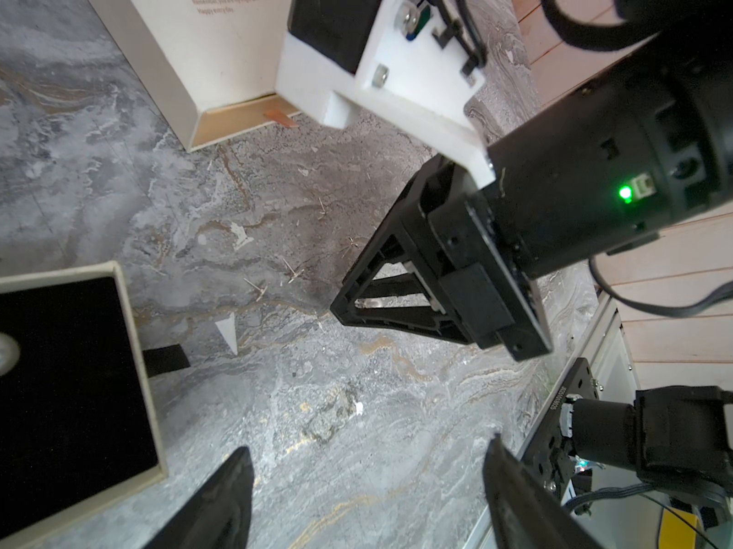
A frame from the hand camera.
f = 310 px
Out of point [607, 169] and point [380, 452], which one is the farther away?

The more distant is point [380, 452].

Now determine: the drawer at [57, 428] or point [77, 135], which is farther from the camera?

The more distant is point [77, 135].

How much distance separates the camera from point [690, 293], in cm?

Around 48.2 cm.

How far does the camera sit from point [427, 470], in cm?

The depth is 22.2 cm.

